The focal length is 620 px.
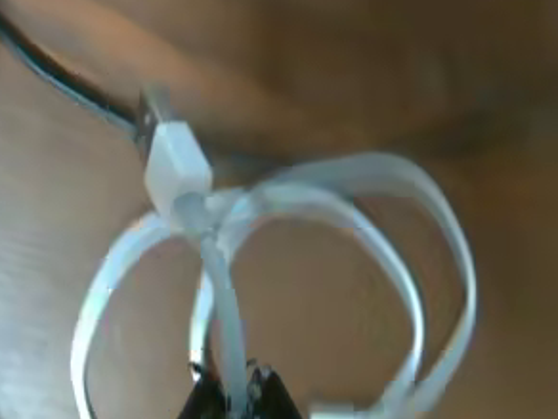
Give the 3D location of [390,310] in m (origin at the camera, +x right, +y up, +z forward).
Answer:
(0.042, -0.039, 0.243)

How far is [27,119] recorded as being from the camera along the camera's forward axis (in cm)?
19.5

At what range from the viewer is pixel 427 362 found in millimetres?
251

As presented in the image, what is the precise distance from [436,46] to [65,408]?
18.7 centimetres

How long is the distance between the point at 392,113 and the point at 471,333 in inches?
3.71

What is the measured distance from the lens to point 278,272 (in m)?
0.227

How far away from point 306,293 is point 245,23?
0.099 metres

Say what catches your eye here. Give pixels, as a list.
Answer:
- white cord (396,251)

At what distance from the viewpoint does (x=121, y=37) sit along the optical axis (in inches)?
7.93

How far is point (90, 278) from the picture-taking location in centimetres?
20.7

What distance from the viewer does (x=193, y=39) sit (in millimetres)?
209

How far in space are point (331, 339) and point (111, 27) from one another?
0.450 ft

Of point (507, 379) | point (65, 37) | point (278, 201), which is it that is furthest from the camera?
point (507, 379)

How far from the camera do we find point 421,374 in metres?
0.251

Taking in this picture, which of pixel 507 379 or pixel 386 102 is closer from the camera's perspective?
pixel 386 102

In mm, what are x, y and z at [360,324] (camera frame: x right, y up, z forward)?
(30, -44, 240)

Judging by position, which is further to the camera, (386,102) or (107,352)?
(386,102)

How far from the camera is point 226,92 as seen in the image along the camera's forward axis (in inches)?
8.43
